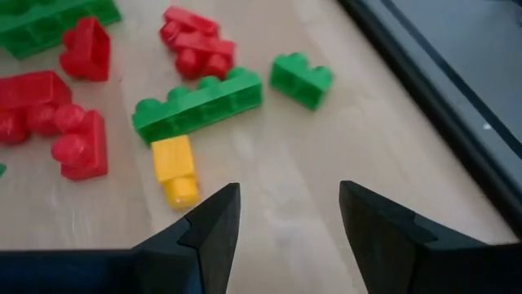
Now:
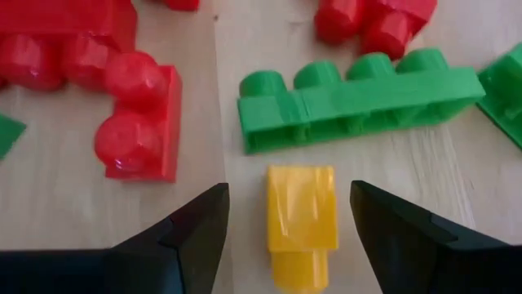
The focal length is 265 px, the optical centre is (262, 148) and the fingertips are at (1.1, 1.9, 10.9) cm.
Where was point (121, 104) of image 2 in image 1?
[65, 132]
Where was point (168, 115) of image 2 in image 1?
[95, 135]
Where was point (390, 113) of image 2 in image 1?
[225, 105]
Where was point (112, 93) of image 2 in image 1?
[59, 128]
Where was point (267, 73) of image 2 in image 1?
[148, 99]
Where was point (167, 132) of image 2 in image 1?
[96, 143]
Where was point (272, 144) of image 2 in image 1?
[158, 137]
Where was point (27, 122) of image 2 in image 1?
[6, 164]
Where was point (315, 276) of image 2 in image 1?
[183, 189]
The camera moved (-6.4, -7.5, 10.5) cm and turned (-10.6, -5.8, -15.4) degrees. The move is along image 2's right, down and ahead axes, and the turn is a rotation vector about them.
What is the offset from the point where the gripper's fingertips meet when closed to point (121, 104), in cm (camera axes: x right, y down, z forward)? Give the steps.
Same point in image 1: (65, 132)
Lens distortion: small
Without the rotation = (65, 132) rotated by (10.6, 5.8, 15.4) degrees = (113, 37)
Shift in y = 37 - 104 = -67 px
Pixels from centre = 37 - 148 = -111 px
Depth = (focal length × move down - pixels from centre × move ahead) / shift = (265 × (-7.5) - (-111) × 10.5) / (-67) = (-1987.5 - (-1165.5)) / (-67) = -822 / (-67) = 12.3 cm
Right of the camera = (x - centre x) × depth / focal length = (121 - 262) × 12.3 / 265 = -6.5 cm
Down from the camera = (y - centre y) × depth / focal length = (104 - 148) × 12.3 / 265 = -2.0 cm
Offset = (right, down, depth) - fingertips = (-6.5, -2.0, 12.3) - (1.1, 1.9, 10.9) = (-7.6, -3.9, 1.4) cm
Between the fingers? no
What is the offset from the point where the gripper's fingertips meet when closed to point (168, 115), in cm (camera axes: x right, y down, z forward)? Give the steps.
Same point in image 1: (95, 135)
Lens distortion: small
Without the rotation = (95, 135) rotated by (10.6, 5.8, 15.4) degrees = (140, 47)
Shift in y = 47 - 115 = -68 px
Pixels from centre = 47 - 148 = -101 px
Depth = (focal length × move down - pixels from centre × move ahead) / shift = (265 × (-7.5) - (-101) × 10.5) / (-68) = (-1987.5 - (-1060.5)) / (-68) = -927 / (-68) = 13.6 cm
Right of the camera = (x - centre x) × depth / focal length = (168 - 262) × 13.6 / 265 = -4.8 cm
Down from the camera = (y - centre y) × depth / focal length = (115 - 148) × 13.6 / 265 = -1.7 cm
Offset = (right, down, depth) - fingertips = (-4.8, -1.7, 13.6) - (1.1, 1.9, 10.9) = (-5.9, -3.6, 2.7) cm
Between the fingers? no
